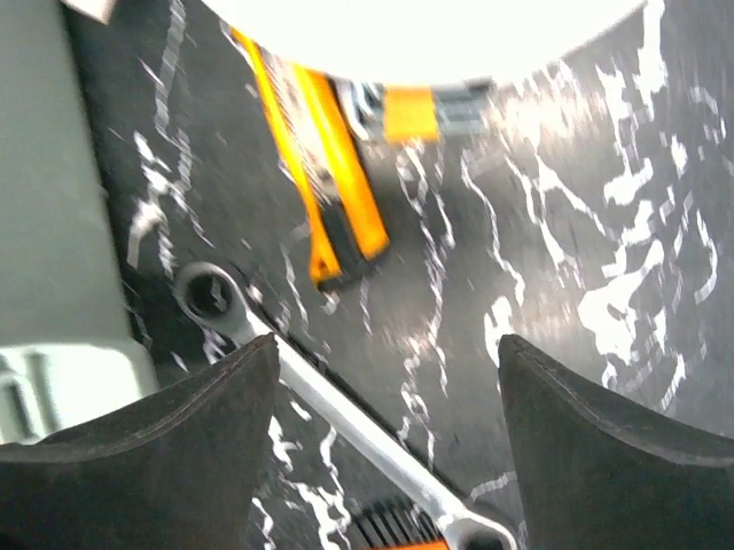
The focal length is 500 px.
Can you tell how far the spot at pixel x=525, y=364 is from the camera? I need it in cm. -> 11.6 centimeters
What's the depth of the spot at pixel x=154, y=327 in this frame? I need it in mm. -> 266 millimeters
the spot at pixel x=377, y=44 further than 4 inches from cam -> Yes
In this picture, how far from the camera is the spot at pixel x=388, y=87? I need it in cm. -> 20.9 centimeters
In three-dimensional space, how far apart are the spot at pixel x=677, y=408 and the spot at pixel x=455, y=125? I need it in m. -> 0.179 meters
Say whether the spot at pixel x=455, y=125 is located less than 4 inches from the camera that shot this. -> No
